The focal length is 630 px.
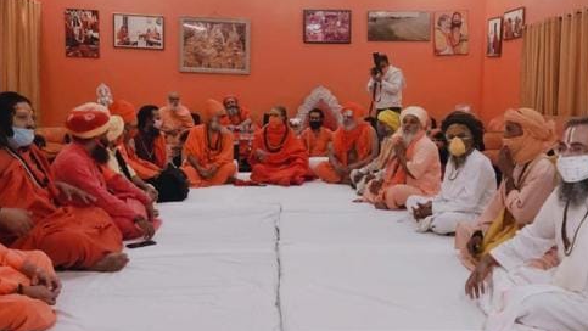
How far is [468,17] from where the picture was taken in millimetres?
9755

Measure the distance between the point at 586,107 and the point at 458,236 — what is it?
13.0 ft

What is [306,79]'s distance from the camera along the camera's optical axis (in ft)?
32.2

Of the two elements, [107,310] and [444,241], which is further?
[444,241]

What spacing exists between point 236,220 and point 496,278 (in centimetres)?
231

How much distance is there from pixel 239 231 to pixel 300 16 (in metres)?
6.17

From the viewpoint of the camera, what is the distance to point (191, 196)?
19.3 feet

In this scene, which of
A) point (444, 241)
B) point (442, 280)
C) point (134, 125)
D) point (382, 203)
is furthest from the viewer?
point (134, 125)

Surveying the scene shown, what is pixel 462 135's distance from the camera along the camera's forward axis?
4133 millimetres

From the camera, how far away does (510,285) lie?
251 centimetres

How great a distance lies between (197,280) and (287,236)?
3.34ft

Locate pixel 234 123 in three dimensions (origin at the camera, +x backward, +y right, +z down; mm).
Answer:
(-8299, -781, -553)

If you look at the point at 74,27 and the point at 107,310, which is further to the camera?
the point at 74,27

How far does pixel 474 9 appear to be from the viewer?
9.75 meters

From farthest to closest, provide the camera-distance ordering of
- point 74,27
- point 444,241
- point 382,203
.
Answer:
point 74,27 → point 382,203 → point 444,241

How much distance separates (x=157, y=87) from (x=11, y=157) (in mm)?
6454

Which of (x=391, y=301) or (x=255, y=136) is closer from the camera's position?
(x=391, y=301)

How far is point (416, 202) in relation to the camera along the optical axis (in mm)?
4778

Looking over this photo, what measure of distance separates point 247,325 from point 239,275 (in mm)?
677

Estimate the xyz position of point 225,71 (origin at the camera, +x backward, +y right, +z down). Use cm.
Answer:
(-964, -104, -144)

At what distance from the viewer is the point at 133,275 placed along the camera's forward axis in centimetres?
326

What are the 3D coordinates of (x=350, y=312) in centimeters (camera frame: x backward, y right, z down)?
(-269, 24, 63)

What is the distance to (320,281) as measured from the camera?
10.1ft
